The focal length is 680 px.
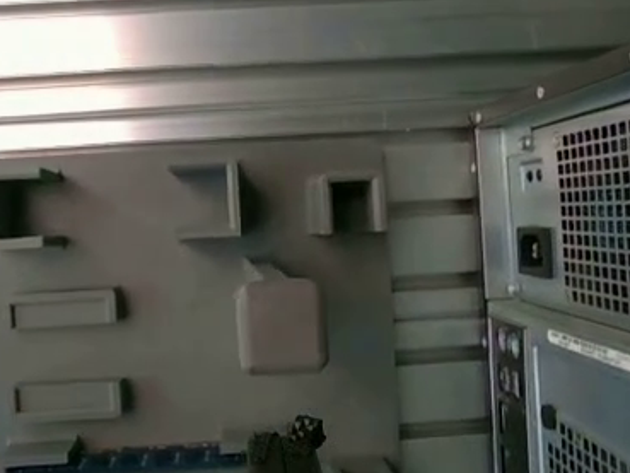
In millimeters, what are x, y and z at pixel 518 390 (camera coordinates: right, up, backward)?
(96, -73, -340)

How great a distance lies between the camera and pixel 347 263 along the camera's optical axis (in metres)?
0.36

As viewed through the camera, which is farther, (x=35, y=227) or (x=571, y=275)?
(x=35, y=227)

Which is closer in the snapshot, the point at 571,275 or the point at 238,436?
the point at 571,275

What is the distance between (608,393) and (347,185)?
14.2 cm

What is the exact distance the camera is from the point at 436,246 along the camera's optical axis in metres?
0.38

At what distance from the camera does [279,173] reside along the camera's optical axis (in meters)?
0.36

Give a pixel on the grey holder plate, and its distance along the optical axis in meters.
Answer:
(157,345), 0.351 meters

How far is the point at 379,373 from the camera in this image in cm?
37.0

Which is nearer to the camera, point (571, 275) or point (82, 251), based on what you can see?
point (571, 275)

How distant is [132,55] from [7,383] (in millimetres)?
185

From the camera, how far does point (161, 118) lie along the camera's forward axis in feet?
1.17

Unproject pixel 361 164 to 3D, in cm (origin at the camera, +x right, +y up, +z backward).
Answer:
(2.4, 3.9, -36.6)

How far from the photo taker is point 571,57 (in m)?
0.38

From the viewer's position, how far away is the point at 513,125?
0.35 metres

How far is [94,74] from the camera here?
13.80 inches

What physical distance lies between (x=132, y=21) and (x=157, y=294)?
148mm

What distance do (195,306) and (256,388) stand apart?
0.177ft
